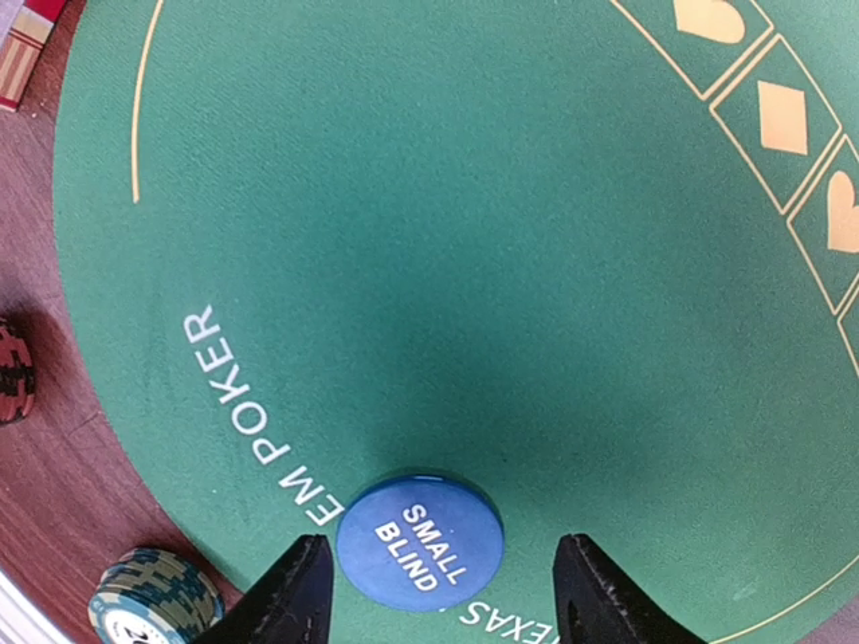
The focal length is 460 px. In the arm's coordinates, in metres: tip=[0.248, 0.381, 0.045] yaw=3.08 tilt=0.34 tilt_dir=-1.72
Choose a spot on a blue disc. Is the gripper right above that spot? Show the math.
Blue disc: pixel (422, 537)
Where the gripper would land: (440, 509)
Offset right in the image ≈ -0.005 m
Offset up in the image ≈ -0.009 m
Image right, in the arm's axes = (cos(yaw), sin(yaw)) = (cos(3.08), sin(3.08)) = (-0.998, 0.062)
Image up, in the arm's axes = (-sin(yaw), cos(yaw)) = (-0.062, -0.998)
Move = offset right · image right + offset up · image up = -0.005 · (-0.998, 0.062) + (-0.009) · (-0.062, -0.998) = (0.006, 0.009) m
Goal = tip + move = (0.248, 0.381) + (0.006, 0.009) = (0.254, 0.390) m
Distance to move = √(0.006² + 0.009²) = 0.011 m
Lined up (within 0.02 m)? 0.011 < 0.02, so yes
